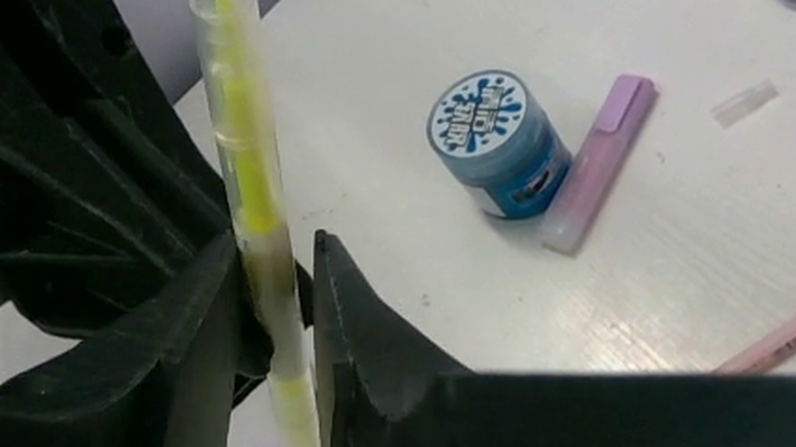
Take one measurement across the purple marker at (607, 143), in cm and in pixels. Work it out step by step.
Physical span ≈ 11.6 cm
Edges: (552, 249), (642, 78)
Span in the image = √((642 - 552)² + (249 - 78)²) = 193 px
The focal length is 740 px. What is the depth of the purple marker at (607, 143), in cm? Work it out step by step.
Depth = focal length × physical span / span in the image = 740 × 11.6 / 193 = 44.5 cm
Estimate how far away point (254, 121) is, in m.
0.114
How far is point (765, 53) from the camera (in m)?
0.412
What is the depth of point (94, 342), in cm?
9.2
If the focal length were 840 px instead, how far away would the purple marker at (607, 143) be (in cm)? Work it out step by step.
Depth = focal length × physical span / span in the image = 840 × 11.6 / 193 = 50.5 cm
